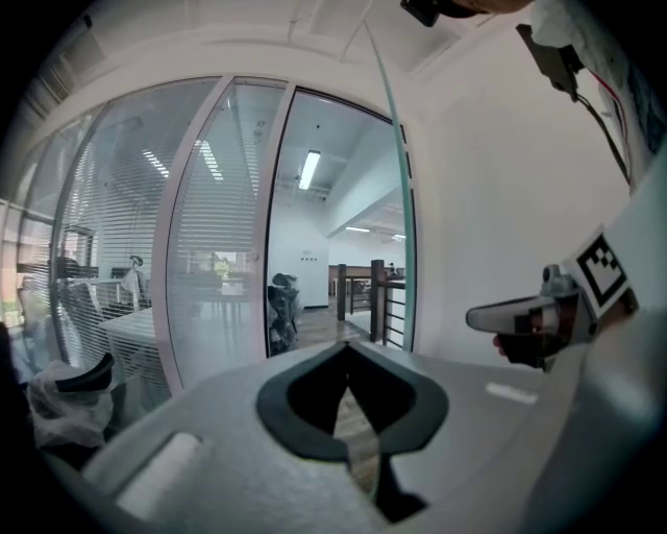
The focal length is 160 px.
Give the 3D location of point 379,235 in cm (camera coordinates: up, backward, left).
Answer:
(94.7, -463.8, -127.6)

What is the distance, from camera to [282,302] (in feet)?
5.053

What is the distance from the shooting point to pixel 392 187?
6.192 feet

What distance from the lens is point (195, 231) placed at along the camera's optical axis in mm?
494

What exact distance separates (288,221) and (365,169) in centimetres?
248.4

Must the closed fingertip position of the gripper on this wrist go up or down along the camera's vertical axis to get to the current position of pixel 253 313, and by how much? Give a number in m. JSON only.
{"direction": "down", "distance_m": 0.137}

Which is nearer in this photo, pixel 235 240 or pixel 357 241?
pixel 235 240

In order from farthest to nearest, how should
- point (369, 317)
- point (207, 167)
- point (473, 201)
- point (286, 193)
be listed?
point (286, 193) > point (369, 317) > point (473, 201) > point (207, 167)

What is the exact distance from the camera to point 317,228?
4340 mm

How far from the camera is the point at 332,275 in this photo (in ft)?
15.178

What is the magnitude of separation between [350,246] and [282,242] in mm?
1873

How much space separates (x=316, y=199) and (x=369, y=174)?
92.80 inches

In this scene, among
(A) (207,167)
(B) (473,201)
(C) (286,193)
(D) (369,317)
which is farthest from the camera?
(C) (286,193)

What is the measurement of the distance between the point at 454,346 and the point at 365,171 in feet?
8.964

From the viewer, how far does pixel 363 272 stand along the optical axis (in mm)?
4460

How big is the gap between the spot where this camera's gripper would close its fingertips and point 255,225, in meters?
0.626

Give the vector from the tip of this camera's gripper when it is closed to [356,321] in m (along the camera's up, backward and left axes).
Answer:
(-1.096, -3.010, -0.384)

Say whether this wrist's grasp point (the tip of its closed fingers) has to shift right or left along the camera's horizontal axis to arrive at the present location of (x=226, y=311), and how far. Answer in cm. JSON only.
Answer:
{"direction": "left", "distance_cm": 45.0}

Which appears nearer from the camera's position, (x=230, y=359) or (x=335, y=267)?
(x=230, y=359)

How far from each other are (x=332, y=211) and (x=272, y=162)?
11.089 ft

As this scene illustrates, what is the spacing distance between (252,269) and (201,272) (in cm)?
21.1

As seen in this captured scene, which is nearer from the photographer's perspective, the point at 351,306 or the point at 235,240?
the point at 235,240

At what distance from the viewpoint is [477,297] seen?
2.408ft

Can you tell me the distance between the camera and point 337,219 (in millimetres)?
3625

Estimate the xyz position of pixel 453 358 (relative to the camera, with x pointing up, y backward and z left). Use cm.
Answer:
(-61.6, -81.7, -77.3)

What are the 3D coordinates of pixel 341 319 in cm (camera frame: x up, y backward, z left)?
(-114.7, -325.3, -7.2)

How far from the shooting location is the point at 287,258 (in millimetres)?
4024
